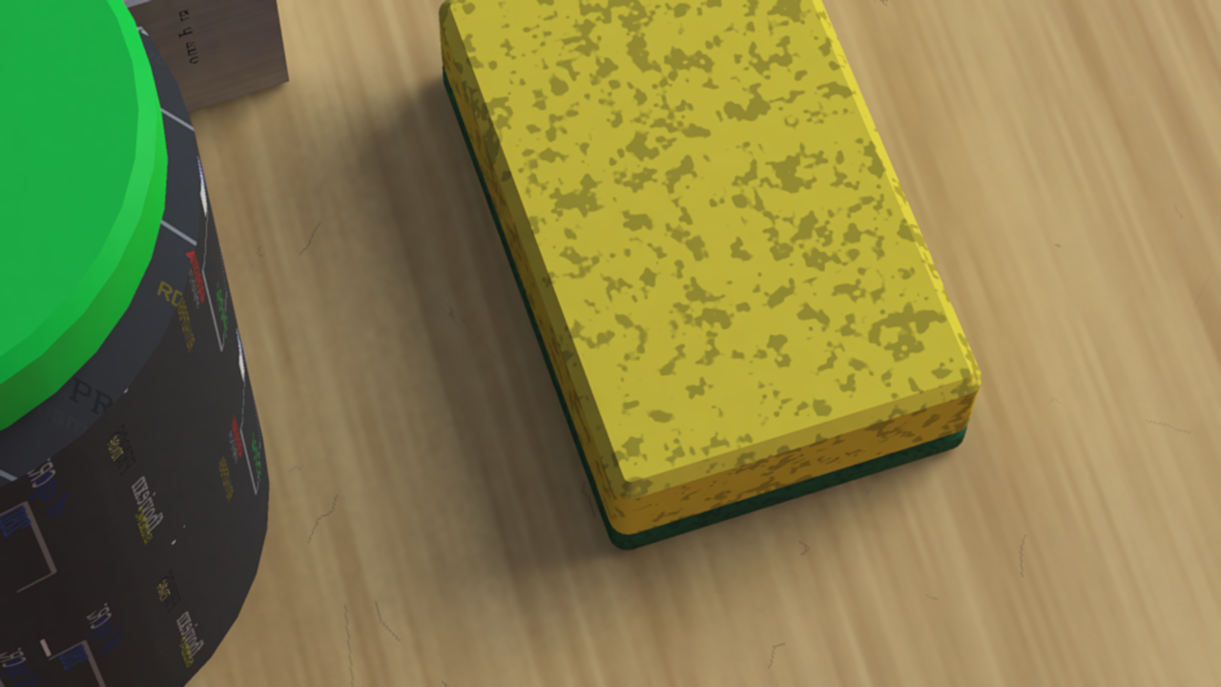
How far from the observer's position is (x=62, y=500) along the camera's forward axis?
1.272 ft

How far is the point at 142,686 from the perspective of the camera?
457 millimetres

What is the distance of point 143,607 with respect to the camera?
0.434 meters

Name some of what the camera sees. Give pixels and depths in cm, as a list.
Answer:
- sponge [706,251]: 48.2 cm

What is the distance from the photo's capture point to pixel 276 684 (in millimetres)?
477

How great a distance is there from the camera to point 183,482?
41.8 centimetres

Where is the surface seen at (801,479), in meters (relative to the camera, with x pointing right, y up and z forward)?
(0.030, -0.022, 0.483)

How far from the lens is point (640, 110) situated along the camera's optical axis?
0.492 meters

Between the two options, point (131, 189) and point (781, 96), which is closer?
point (131, 189)

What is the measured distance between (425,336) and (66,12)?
0.135 meters

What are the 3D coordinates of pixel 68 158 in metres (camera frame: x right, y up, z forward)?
(-0.066, 0.022, 0.371)

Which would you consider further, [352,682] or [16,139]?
[352,682]

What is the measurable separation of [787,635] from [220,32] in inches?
5.30

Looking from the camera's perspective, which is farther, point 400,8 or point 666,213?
point 400,8

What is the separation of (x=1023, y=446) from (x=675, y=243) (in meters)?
0.067

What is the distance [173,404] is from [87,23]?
2.05 inches

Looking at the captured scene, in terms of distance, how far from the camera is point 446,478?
0.492 m

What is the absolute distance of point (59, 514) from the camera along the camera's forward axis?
39.0 centimetres
